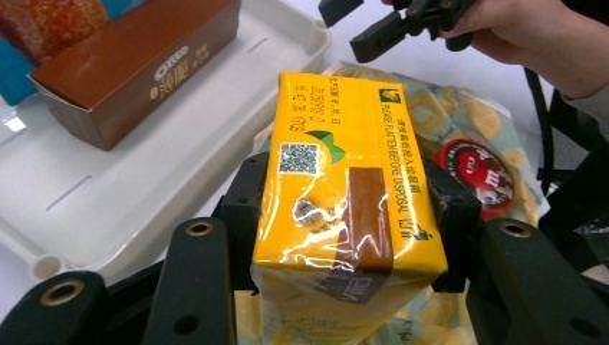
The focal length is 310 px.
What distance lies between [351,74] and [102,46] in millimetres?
211

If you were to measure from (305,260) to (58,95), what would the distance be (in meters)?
0.223

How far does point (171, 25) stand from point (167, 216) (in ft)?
0.513

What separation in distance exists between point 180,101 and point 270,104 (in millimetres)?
85

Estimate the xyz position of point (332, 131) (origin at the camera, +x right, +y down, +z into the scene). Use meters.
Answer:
(0.008, -0.012, 0.089)

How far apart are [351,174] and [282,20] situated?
32.4 centimetres

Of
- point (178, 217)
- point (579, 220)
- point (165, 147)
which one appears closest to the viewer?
point (178, 217)

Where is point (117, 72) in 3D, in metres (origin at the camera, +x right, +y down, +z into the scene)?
(-0.133, -0.071, 0.220)

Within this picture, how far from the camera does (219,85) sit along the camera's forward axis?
306 mm

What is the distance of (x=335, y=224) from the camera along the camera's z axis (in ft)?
0.238

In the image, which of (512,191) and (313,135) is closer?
(313,135)

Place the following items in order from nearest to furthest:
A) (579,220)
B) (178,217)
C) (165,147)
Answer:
(178,217)
(165,147)
(579,220)

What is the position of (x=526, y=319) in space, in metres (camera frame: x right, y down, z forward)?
(0.036, 0.024, 0.050)

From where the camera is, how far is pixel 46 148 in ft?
0.772

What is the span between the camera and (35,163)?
0.228 meters

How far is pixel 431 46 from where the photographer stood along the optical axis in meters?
0.425

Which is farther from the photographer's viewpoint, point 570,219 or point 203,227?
point 570,219

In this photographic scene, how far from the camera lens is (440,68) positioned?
1.338ft

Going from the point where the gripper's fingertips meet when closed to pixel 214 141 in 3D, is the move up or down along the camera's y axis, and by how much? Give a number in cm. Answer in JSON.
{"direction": "up", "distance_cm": 2.9}

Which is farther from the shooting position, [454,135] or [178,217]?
[454,135]

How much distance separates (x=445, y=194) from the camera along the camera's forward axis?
0.250 feet

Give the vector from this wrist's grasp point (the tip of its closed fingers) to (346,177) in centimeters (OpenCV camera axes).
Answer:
(0.1, -0.1, -3.1)

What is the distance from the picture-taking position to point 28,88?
0.797 ft

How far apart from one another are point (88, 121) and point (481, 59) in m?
0.479

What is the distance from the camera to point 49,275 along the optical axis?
17.1 centimetres

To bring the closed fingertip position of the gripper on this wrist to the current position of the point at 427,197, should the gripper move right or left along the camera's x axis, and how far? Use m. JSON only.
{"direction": "right", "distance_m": 0.022}

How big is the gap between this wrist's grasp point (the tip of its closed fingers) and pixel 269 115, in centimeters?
19.1
